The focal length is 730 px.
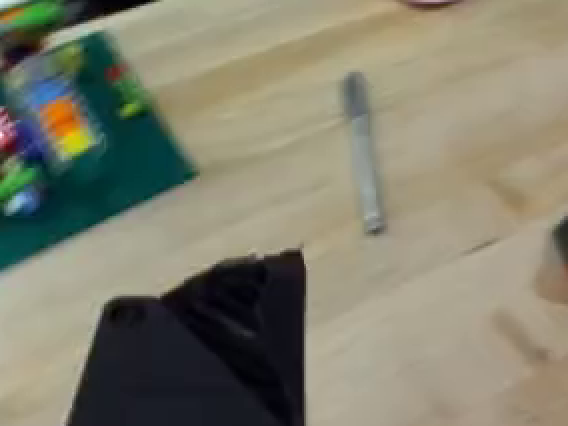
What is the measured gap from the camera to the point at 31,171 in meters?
0.475

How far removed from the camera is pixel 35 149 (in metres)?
0.497

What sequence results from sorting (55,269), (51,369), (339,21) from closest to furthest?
(51,369), (55,269), (339,21)

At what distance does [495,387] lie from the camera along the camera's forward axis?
451 millimetres

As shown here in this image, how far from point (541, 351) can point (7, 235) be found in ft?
1.170

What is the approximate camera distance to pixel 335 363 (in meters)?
0.454

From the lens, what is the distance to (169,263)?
19.08 inches

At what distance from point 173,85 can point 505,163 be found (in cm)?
26.0

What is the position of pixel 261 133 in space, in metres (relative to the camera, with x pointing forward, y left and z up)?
(0.545, 0.017, 0.060)

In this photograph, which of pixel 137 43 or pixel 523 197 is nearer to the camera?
pixel 523 197

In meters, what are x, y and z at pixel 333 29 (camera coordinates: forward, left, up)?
(0.605, -0.041, 0.153)

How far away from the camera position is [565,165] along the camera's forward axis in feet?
1.784

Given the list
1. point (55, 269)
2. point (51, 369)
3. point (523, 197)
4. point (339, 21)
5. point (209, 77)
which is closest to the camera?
point (51, 369)

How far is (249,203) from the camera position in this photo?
51.2 cm

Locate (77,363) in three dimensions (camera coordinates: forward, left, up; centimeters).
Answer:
(44.5, 12.5, -9.1)

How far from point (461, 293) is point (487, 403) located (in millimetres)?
75

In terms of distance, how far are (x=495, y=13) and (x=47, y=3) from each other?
1.220 ft

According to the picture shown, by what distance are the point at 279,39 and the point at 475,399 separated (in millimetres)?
322

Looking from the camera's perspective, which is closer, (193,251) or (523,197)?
(193,251)

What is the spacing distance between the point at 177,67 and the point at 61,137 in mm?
153

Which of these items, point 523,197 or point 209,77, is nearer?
point 523,197

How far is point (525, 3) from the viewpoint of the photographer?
0.636 m

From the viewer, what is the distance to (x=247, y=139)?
1.777 feet
